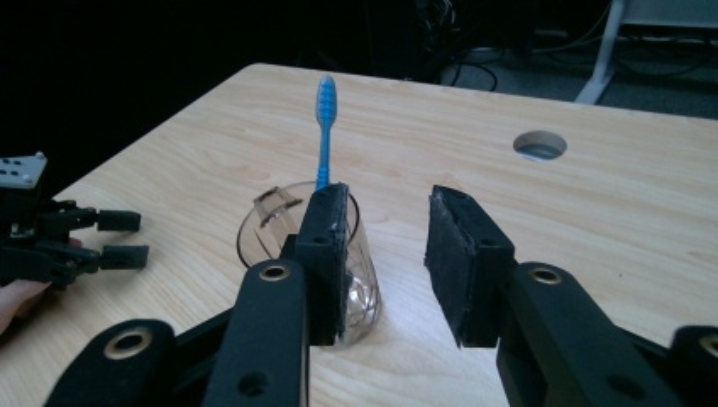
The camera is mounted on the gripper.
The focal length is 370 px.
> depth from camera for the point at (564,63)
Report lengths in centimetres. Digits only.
166.4
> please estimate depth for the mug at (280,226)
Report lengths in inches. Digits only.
10.5
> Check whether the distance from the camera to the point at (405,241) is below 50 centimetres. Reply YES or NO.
YES
